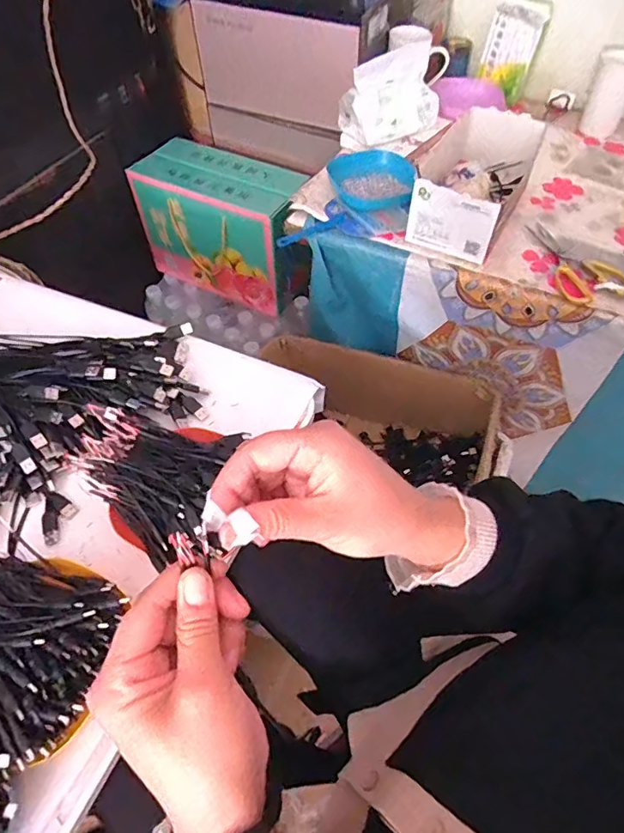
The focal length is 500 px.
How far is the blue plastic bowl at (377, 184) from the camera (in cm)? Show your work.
Edges: (328, 175), (416, 175)
Physical size: about 14.2 cm
Apparent size = 416 - 328 = 88 px
Distance from the camera = focal length * physical size / apparent size = 500 * 14.2 / 88 = 80.7 cm
